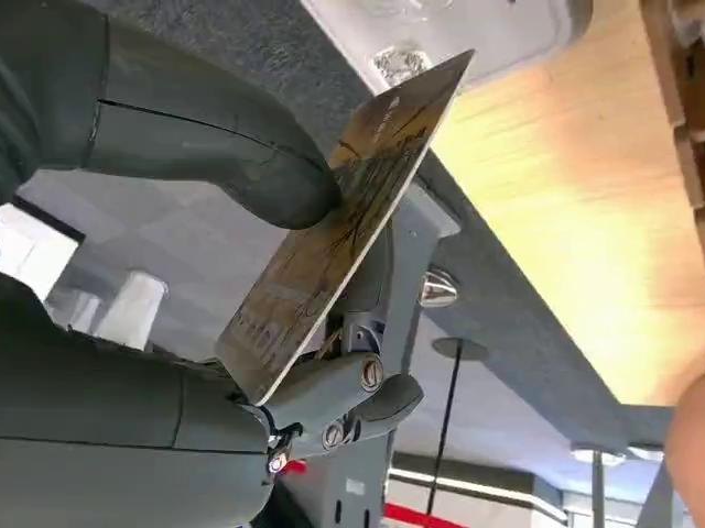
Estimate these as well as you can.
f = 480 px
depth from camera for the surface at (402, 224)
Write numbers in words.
one hundred forty-three centimetres
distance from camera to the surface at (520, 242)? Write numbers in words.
thirty-three centimetres
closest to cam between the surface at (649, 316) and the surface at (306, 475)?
the surface at (649, 316)
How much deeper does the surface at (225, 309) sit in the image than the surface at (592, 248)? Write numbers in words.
two hundred forty-three centimetres
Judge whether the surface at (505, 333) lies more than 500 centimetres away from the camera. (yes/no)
no
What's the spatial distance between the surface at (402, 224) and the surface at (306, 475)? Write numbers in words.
seventy-four centimetres
